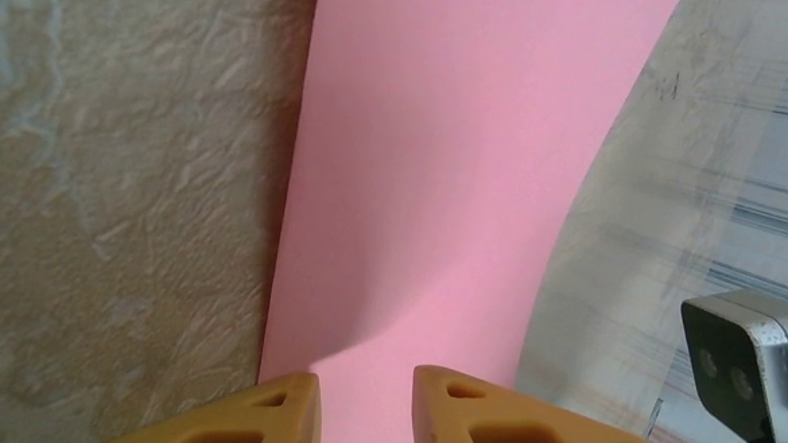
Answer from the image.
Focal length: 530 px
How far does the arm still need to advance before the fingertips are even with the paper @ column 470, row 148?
0.032 m
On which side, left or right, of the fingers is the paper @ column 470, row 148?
right
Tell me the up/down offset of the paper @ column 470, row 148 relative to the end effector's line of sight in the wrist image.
up by 0.034 m
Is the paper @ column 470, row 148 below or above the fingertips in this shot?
above
